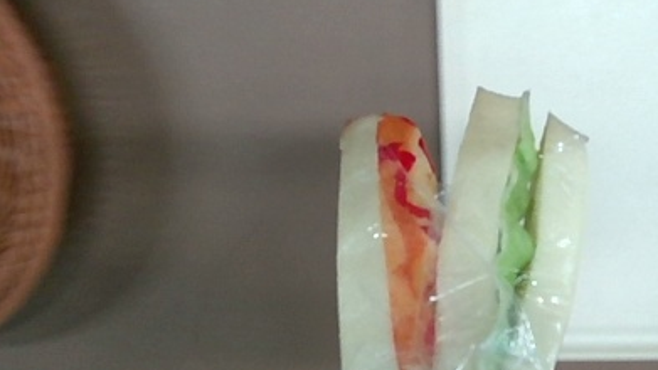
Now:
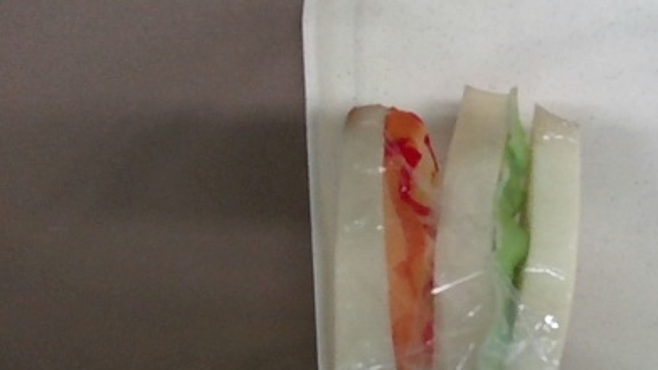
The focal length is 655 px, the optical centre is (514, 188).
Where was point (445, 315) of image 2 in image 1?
moved
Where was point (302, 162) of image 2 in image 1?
[432, 65]
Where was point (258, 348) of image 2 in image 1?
hidden
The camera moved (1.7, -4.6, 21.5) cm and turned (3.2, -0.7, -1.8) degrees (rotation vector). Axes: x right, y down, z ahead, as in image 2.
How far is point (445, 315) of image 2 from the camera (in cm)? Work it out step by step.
Same point in image 1: it moved, so can't triangulate
Depth by eye ≈ 12.1 cm
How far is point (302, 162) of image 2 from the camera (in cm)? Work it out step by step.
Same point in image 1: (432, 65)
Lens distortion: small
With the camera's turn undone = (432, 65) rotated by (-3.2, 0.7, 1.8) degrees = (444, 100)
Shift in x = 444 − 302 = 142 px
Pixels from centre = 444 − 514 = -70 px
Depth = (focal length × move right − pixels from centre × move ahead) / shift = (655 × 1.7 − (-70) × 21.5) / 142 = (1113.5 − (-1505)) / 142 = 2618.5 / 142 = 18.4 cm
